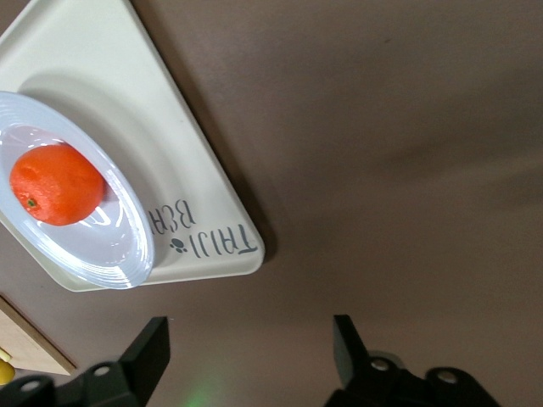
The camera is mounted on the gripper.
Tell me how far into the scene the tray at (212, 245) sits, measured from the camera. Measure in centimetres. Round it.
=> The depth is 32 centimetres.
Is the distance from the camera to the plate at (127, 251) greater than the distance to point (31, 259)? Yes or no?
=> no
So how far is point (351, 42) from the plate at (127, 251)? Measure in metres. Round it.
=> Roughly 0.30 metres.
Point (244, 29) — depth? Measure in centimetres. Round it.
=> About 20 centimetres from the camera.
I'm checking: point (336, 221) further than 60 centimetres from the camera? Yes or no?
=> no
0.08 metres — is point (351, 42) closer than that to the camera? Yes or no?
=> no
